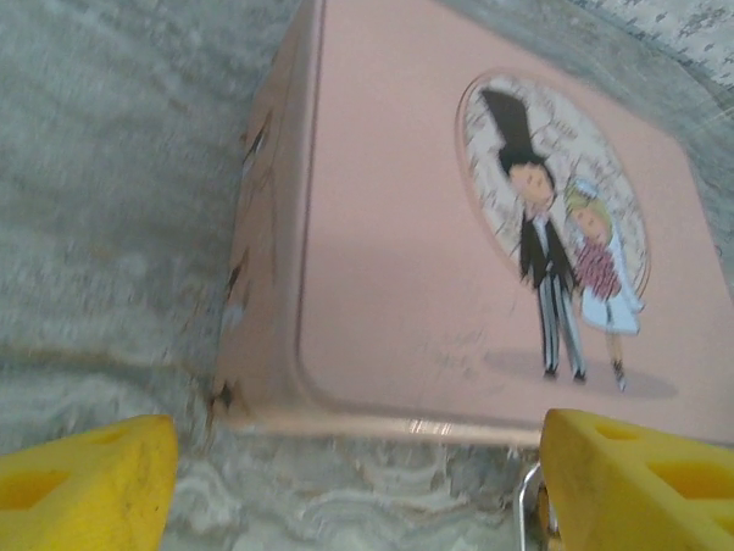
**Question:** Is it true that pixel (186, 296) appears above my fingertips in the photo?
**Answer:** Yes.

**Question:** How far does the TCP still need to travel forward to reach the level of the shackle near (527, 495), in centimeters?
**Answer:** Around 10.0 cm to go.

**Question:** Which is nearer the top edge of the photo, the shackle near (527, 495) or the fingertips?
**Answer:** The fingertips are closer to the top edge than the shackle near (527, 495).

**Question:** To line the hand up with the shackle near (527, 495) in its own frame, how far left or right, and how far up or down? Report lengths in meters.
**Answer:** Move 0.093 m right and 0.147 m down.

